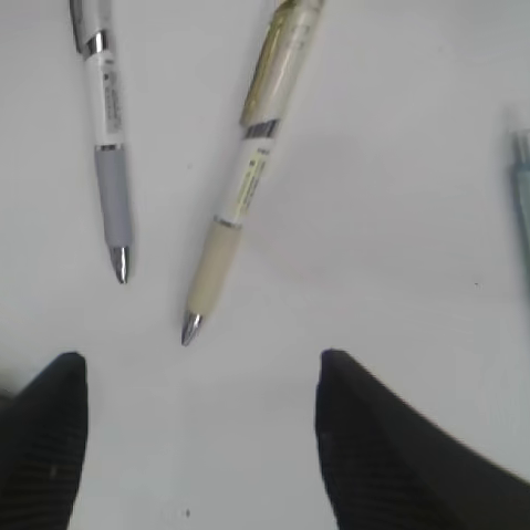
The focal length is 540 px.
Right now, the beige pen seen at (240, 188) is 4 inches from the gripper tips.
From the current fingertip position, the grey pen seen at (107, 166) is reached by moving 1 inch to the left, 1 inch up and 4 inches forward.
